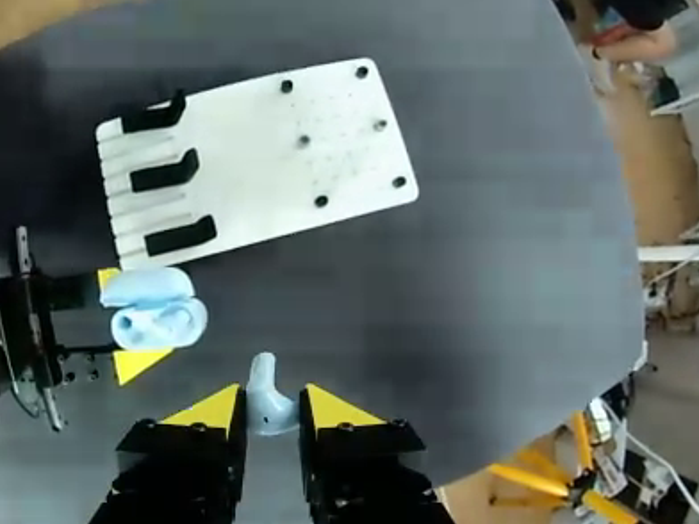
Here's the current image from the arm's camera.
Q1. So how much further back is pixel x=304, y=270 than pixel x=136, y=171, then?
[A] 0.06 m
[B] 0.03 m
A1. [A]

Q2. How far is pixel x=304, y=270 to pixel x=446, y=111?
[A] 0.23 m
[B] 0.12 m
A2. [A]

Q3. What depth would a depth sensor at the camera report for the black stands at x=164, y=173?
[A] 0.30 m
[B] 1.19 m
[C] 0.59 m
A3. [A]

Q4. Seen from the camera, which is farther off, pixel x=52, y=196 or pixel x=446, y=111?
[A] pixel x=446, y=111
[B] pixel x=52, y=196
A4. [A]

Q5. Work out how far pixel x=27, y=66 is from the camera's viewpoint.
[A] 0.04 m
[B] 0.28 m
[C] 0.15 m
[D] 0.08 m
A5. [B]

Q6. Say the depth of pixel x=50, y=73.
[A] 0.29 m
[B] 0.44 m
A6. [A]

